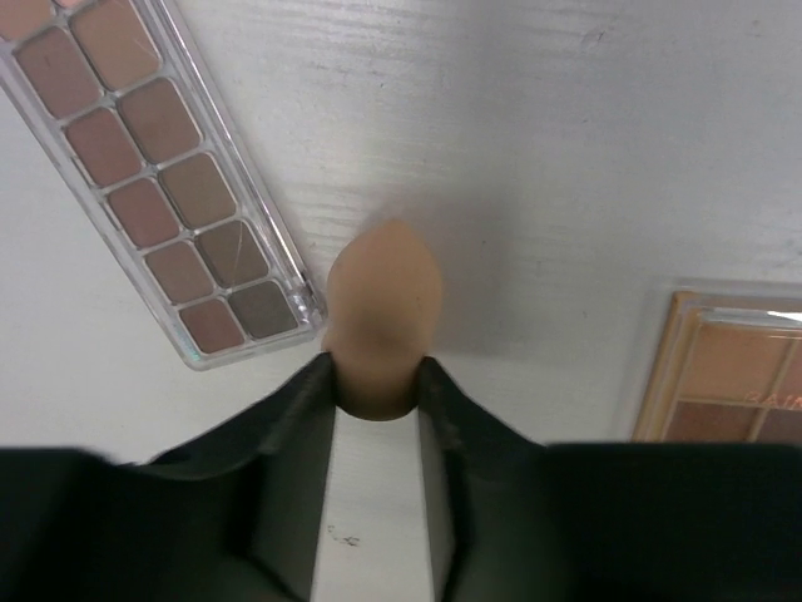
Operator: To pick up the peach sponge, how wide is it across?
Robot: around 3.0 centimeters
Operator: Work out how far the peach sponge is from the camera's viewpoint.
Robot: around 12.5 centimeters
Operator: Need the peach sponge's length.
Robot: around 5.7 centimeters
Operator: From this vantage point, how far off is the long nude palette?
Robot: around 14.3 centimeters
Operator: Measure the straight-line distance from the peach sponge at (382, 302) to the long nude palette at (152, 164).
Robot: around 8.2 centimeters
